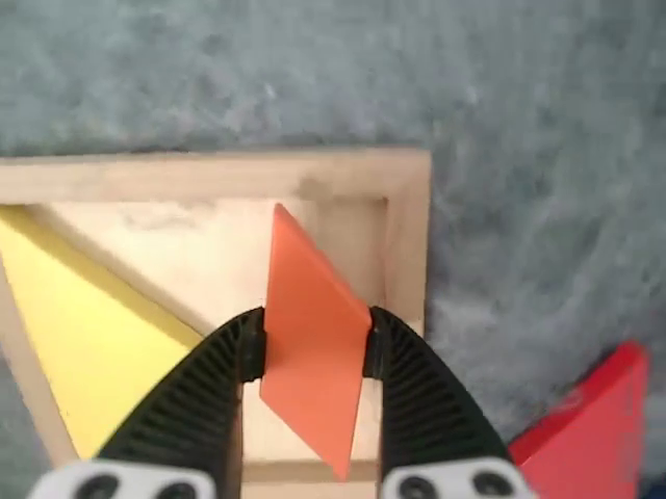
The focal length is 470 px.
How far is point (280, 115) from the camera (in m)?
0.116
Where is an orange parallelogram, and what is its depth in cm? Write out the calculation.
Position in the image: (308, 281)
Edge pixels: (267, 337), (365, 346)
Size in pixels = √((365 − 267)² + (346 − 337)²) = 98 px
Physical size ≈ 2.5 cm
Depth = focal length × physical size ÷ size in pixels = 470 × 2.5 ÷ 98 = 12.0 cm
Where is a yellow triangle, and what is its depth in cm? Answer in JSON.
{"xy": [94, 333], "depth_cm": 13.2}
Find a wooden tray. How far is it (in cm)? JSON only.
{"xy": [409, 270], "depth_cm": 12.5}
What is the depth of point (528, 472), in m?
0.153
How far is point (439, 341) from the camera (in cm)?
14.2
